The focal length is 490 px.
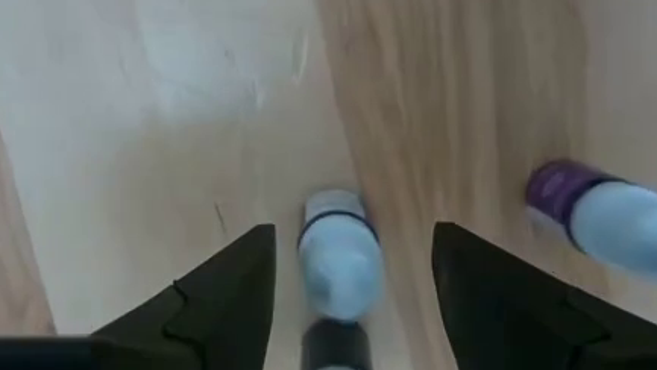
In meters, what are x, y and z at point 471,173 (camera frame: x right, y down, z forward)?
(0.038, -0.003, 0.132)

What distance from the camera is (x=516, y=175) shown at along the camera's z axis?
0.132 m

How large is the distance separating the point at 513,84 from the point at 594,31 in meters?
0.024

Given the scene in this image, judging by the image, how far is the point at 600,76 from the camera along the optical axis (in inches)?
4.99

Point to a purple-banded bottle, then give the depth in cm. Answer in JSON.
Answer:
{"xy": [613, 217], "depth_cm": 10.0}

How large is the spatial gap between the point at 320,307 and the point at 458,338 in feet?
0.095

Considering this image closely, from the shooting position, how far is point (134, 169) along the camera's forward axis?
0.425ft

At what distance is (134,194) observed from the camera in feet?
0.431

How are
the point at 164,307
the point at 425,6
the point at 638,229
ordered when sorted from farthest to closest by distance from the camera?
the point at 425,6 → the point at 638,229 → the point at 164,307

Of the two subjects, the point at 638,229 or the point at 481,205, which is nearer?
the point at 638,229

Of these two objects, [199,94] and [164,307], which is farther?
[199,94]

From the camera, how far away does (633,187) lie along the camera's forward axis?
0.104 meters

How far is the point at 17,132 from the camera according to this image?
127 mm

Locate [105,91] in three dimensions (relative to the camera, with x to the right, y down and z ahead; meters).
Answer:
(-0.058, -0.024, 0.125)

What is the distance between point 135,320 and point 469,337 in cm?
5.7

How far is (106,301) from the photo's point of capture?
13.8 centimetres

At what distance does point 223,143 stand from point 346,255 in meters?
0.047

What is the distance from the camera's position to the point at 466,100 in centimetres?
12.8
